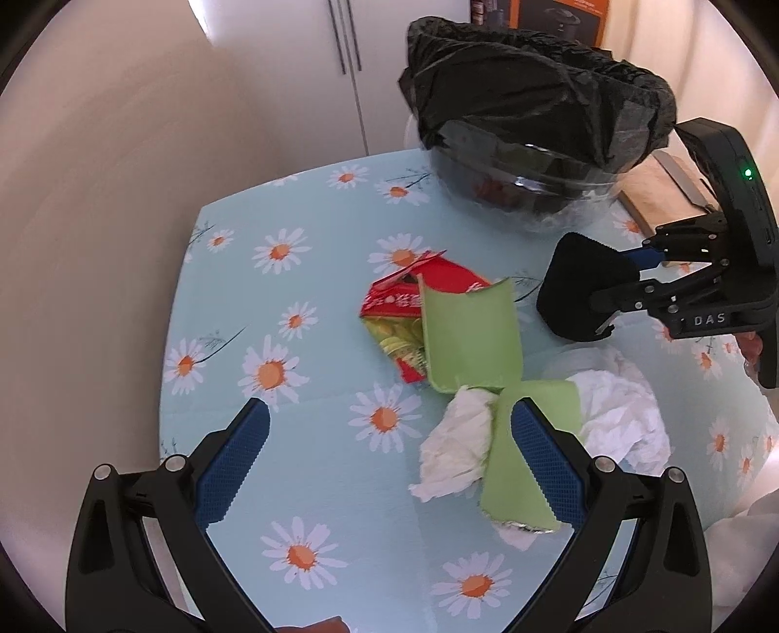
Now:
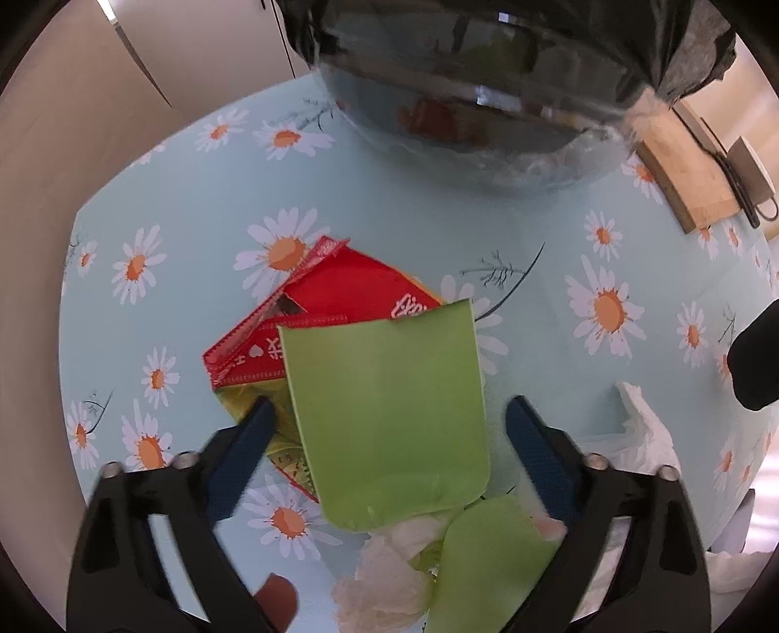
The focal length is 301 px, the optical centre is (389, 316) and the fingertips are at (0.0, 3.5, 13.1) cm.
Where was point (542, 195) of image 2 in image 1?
[554, 239]
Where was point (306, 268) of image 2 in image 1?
[418, 264]
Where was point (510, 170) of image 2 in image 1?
[534, 222]
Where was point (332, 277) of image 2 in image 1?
[433, 269]
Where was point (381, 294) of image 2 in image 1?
[461, 281]
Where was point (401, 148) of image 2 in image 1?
[471, 206]
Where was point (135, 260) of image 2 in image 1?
[279, 247]
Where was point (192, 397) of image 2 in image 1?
[328, 331]
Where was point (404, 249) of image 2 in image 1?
[473, 262]
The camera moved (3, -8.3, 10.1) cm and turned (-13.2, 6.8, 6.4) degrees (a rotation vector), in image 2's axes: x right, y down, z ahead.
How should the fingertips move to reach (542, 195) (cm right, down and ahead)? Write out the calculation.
In image 1: (554, 239)
Lens distortion: noticeable, but triangulation still works here
Corrected for the turn = (554, 239) rotated by (13.2, -6.8, -6.4) degrees = (510, 149)
Disparity in y = 149 - 195 = -46 px
Pixels from centre = 149 - 316 = -167 px
Depth = (focal length · move down - pixels from centre · move ahead) / disparity = (301 · (-8.3) - (-167) · 10.1) / (-46) = (-2498.3 - (-1686.7)) / (-46) = -811.6 / (-46) = 17.6 cm
Right of the camera ≈ 10.6 cm
Down from the camera ≈ -8.4 cm
Offset = (right, down, depth) - fingertips = (10.6, -8.4, 17.6) - (0.0, 3.5, 13.1) = (10.6, -11.9, 4.5) cm
If I closed now, would that point be between the fingertips? no
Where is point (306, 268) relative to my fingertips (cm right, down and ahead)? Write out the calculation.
In image 1: (418, 264)
Lens distortion: small
Corrected for the turn = (418, 264) rotated by (13.2, -6.8, -6.4) degrees = (372, 187)
Disparity in y = 187 - 268 = -81 px
Pixels from centre = 187 - 316 = -129 px
Depth = (focal length · move down - pixels from centre · move ahead) / disparity = (301 · (-8.3) - (-129) · 10.1) / (-81) = (-2498.3 - (-1302.9)) / (-81) = -1195.4 / (-81) = 14.8 cm
Right of the camera ≈ -4.2 cm
Down from the camera ≈ -2.5 cm
Offset = (right, down, depth) - fingertips = (-4.2, -2.5, 14.8) - (0.0, 3.5, 13.1) = (-4.2, -6.0, 1.7) cm
If I closed now, would that point be between the fingertips? no
